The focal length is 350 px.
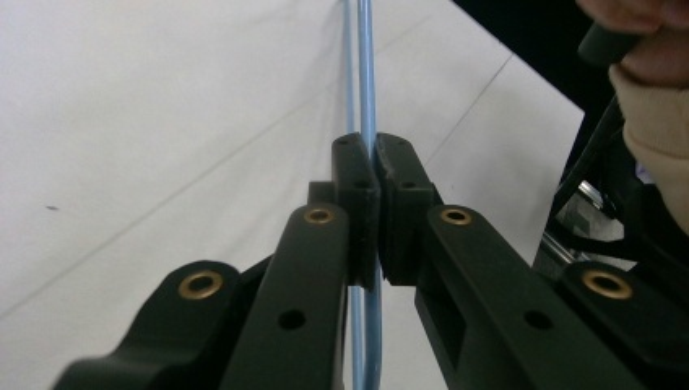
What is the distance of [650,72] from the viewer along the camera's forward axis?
0.613 ft

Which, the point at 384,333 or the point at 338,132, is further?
the point at 338,132

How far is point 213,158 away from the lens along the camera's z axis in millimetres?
200

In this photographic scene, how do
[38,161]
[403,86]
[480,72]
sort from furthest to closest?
[480,72]
[403,86]
[38,161]

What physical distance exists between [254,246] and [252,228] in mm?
10

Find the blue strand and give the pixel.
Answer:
(368, 98)

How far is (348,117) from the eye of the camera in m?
0.26

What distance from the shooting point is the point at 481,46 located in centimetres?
38.2

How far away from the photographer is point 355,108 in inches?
10.44

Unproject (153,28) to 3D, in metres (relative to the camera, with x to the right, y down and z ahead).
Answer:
(-0.123, -0.108, 0.226)

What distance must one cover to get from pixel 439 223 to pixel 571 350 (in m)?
0.04

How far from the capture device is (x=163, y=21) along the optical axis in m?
0.23

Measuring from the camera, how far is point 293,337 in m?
0.05

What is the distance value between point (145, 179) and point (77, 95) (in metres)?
0.06

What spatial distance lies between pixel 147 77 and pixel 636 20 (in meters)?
0.26

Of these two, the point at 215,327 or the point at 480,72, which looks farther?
the point at 480,72

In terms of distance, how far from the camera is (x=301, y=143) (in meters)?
0.23

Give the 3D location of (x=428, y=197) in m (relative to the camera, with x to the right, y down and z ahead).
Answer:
(0.020, 0.001, 0.086)
